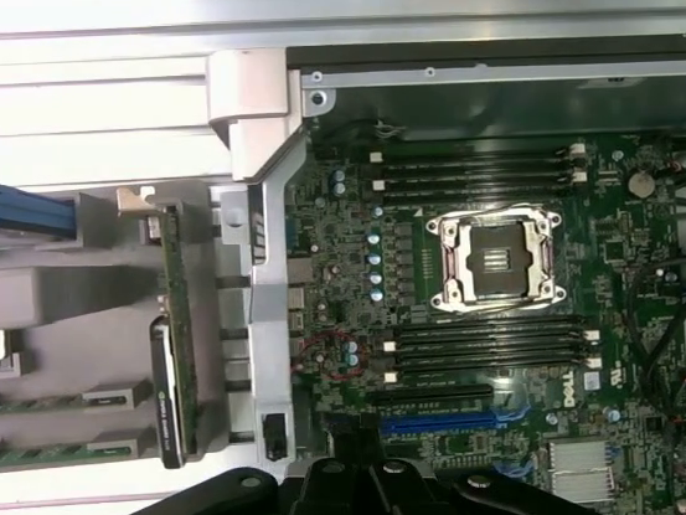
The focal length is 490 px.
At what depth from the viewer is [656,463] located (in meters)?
0.374

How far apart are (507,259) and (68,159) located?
1.130 ft

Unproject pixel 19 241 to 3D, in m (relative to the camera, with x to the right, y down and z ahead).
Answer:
(-0.212, -0.011, 0.311)

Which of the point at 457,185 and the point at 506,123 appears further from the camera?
the point at 457,185

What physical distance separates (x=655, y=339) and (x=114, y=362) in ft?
1.338

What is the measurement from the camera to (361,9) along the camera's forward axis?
384 mm

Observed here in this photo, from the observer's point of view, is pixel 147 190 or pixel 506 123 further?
pixel 506 123

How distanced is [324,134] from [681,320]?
286 mm

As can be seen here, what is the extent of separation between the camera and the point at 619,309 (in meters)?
0.373

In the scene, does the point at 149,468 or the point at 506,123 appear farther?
the point at 149,468

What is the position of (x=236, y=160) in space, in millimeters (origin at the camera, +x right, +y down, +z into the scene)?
(-48, -43, 216)

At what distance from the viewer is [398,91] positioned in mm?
225

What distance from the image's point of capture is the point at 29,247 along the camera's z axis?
0.354 m

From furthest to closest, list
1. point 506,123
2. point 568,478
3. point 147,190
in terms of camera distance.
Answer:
point 568,478 > point 506,123 > point 147,190

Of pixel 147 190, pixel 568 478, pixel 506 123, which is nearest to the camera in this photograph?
pixel 147 190

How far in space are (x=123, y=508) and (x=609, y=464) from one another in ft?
1.205

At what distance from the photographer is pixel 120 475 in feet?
1.205

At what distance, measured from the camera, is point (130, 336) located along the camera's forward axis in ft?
1.190

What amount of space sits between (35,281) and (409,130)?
23.1 cm

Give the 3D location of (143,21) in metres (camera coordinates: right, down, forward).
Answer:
(-0.158, -0.186, 0.375)

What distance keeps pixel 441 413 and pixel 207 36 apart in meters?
0.341

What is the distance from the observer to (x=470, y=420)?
361 millimetres

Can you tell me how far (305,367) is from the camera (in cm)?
35.8
